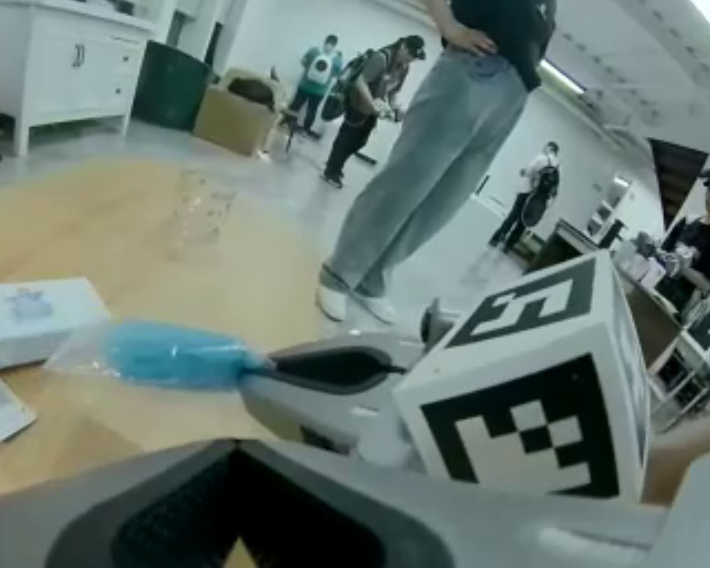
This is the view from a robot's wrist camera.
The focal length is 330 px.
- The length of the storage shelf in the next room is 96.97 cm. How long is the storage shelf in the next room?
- 96.97 cm
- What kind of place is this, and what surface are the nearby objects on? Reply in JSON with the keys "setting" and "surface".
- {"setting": "large indoor room with white walls", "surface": "light wooden tabletop"}
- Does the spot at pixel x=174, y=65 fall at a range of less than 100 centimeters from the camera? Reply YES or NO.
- NO
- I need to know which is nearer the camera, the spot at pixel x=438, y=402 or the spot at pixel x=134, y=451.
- the spot at pixel x=438, y=402
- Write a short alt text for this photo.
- A gripper holds a clear-wrapped blue item over a wooden table while several people stand in the white room behind.
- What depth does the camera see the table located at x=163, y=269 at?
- around 37.2 centimeters
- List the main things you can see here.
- In view are a gripper, a cube with black-and-white markers, a blue item in clear wrapping, a clear cup, a white box, a wooden table, a white cabinet and several people.
